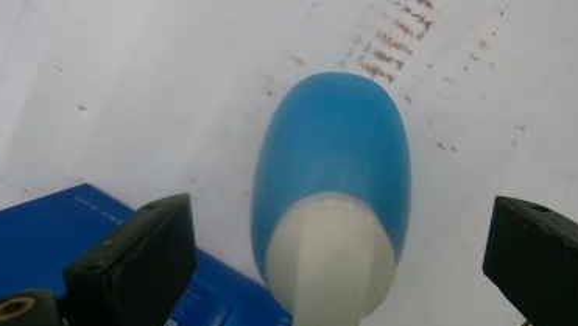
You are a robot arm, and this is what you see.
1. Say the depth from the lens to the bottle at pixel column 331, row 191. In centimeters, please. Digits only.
8.9
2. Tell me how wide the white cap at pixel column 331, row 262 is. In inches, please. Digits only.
1.2
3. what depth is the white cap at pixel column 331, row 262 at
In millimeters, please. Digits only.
77
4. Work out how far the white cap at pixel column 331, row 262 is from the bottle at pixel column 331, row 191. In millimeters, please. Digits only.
20
